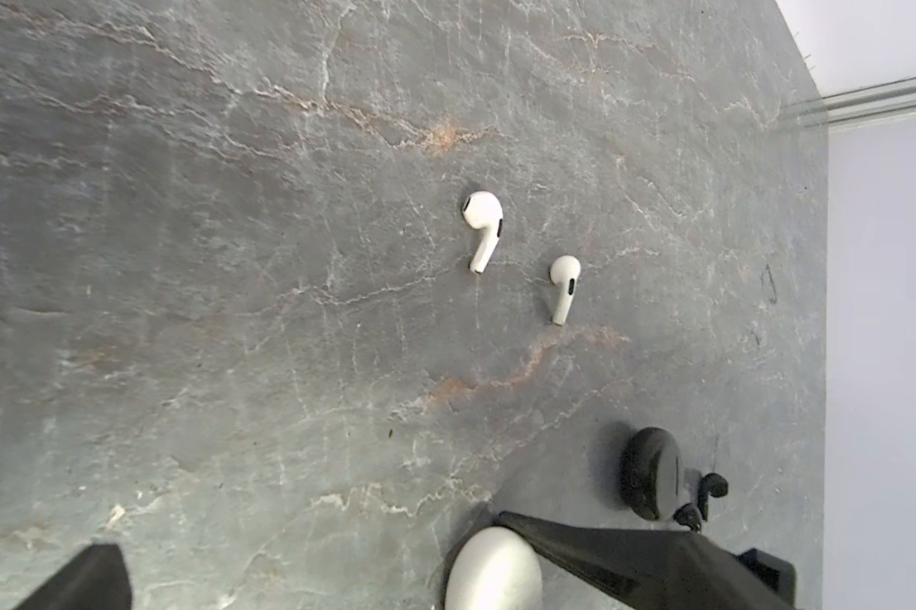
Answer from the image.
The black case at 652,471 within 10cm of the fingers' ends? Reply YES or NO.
NO
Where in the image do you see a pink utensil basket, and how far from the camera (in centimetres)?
No pink utensil basket in this image
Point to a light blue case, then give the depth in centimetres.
No light blue case in view
